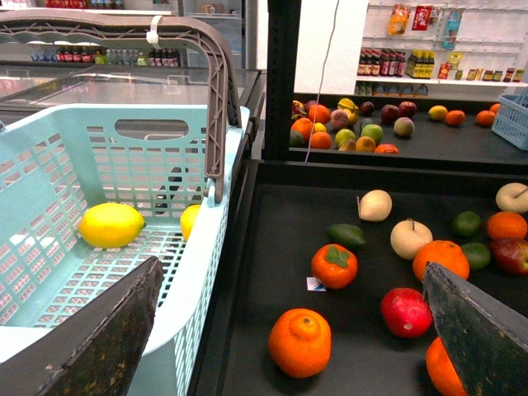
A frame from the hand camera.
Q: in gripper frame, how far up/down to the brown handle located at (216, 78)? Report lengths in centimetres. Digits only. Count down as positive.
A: -2.8
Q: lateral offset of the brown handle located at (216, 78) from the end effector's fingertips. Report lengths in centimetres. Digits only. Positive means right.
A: -4.3
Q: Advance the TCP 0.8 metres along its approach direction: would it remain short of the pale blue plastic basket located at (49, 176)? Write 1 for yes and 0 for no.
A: 0
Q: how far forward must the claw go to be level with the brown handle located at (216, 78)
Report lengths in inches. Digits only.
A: 6.8
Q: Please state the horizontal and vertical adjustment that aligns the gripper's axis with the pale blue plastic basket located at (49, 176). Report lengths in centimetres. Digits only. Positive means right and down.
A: [-29.0, 11.7]
